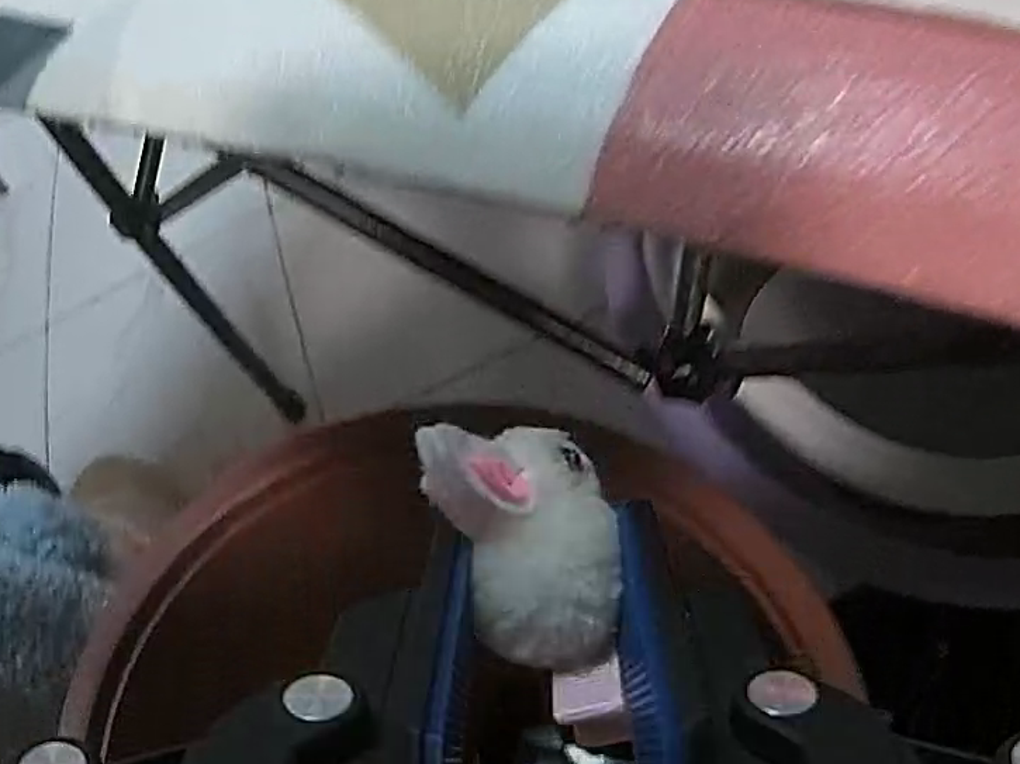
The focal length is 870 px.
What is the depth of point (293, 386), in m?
0.744
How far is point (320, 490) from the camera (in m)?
0.290
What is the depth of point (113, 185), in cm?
49.8
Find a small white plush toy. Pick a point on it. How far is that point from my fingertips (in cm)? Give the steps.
Where the fingertips would meet: at (551, 559), depth ≈ 12.9 cm
Small white plush toy: at (538, 521), depth ≈ 11.1 cm
Forward = object depth - fingertip depth = 11.1 - 12.9 = -1.8 cm
Right of the fingertips ≈ -0.2 cm
Down from the fingertips ≈ -1.0 cm
Distance = √(forward² + right² + down²) = √((-1.8)² + (-0.2)² + (-1.0)²) = 2.1 cm
